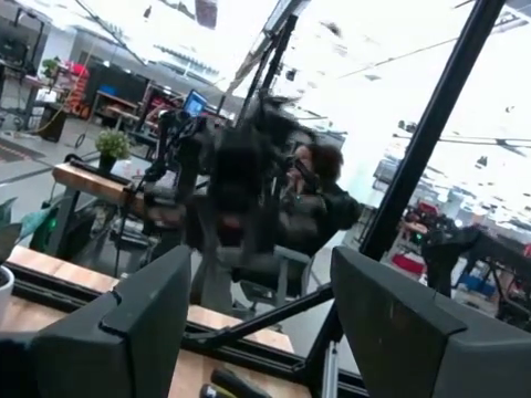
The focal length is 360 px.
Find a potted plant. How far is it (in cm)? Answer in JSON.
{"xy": [113, 142], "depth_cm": 191.0}
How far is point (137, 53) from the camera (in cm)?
492.7
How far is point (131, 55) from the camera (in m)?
4.93
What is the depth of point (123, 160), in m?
2.02
